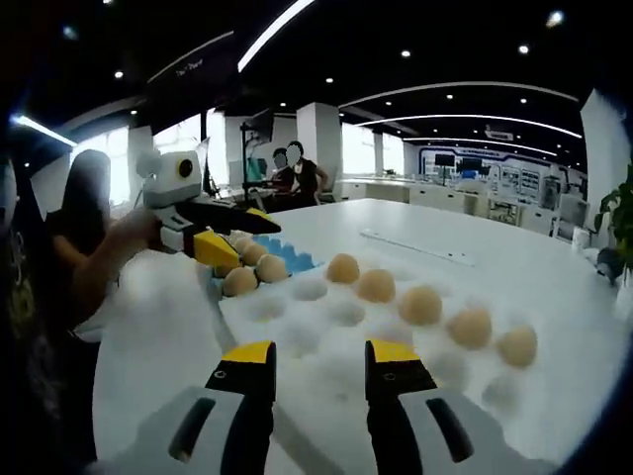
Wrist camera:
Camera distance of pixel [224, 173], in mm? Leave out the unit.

4052

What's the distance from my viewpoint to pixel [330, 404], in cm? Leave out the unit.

9.9

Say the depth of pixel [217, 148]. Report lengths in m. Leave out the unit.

3.820

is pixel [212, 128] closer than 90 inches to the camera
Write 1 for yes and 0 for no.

0

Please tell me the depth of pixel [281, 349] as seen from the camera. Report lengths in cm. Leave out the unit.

14.5

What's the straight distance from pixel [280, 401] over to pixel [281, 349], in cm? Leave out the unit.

4.6

